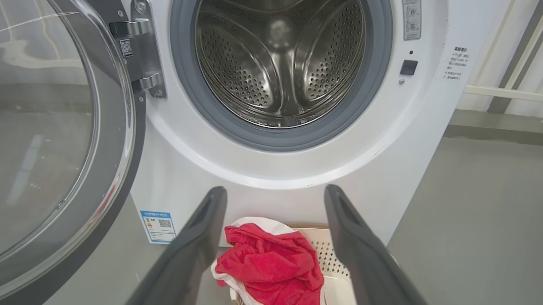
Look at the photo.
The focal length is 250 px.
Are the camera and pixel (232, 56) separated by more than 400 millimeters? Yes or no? Yes.
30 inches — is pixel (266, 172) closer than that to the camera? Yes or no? Yes.
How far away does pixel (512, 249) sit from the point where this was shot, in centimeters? 65.8 centimeters.
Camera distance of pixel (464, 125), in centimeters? It's roughly 126.6 centimeters from the lens.
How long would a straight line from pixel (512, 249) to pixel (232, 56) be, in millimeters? I get 954 millimeters.
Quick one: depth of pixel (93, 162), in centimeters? Pixel (93, 162) sits about 29.4 centimeters away.
